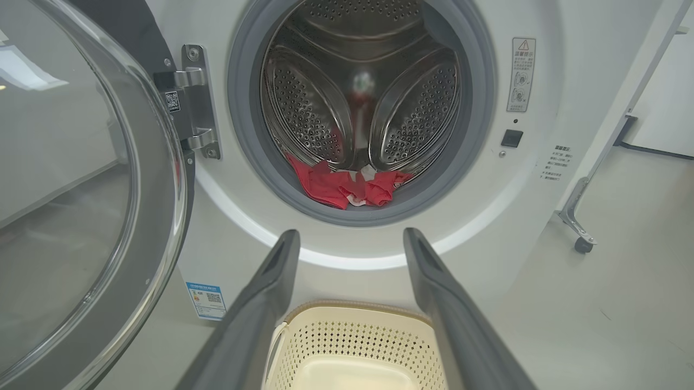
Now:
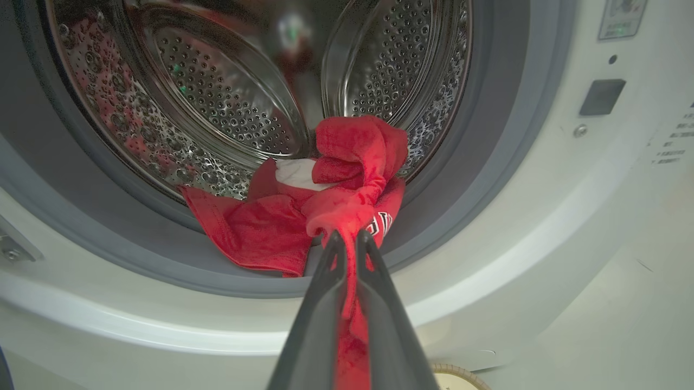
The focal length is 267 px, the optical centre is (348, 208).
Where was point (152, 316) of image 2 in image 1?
[255, 213]
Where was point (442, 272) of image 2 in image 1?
[426, 228]
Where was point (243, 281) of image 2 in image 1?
[312, 206]
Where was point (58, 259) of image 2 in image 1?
[229, 162]
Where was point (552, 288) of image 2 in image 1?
[496, 265]
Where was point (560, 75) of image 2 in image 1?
[490, 124]
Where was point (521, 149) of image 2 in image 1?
[473, 157]
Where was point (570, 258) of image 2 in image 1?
[504, 238]
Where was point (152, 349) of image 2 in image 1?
[241, 239]
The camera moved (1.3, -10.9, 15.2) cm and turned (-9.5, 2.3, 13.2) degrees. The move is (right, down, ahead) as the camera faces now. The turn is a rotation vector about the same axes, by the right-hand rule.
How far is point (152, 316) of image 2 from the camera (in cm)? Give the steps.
Same point in image 1: (255, 213)
Lens distortion: small
Without the rotation = (255, 213) rotated by (9.5, -2.3, -13.2) degrees = (241, 191)
Shift in y = 191 - 316 = -125 px
Pixels from centre = 191 - 208 = -17 px
Depth = (focal length * move down - pixels from centre * move ahead) / shift = (267 * (-10.9) - (-17) * 15.2) / (-125) = (-2910.3 - (-258.4)) / (-125) = -2651.9 / (-125) = 21.2 cm
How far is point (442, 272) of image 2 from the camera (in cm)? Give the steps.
Same point in image 1: (426, 228)
Lens distortion: small
Without the rotation = (426, 228) rotated by (9.5, -2.3, -13.2) degrees = (412, 167)
Shift in y = 167 - 272 = -105 px
Pixels from centre = 167 - 208 = -41 px
Depth = (focal length * move down - pixels from centre * move ahead) / shift = (267 * (-10.9) - (-41) * 15.2) / (-105) = (-2910.3 - (-623.2)) / (-105) = -2287.1 / (-105) = 21.8 cm
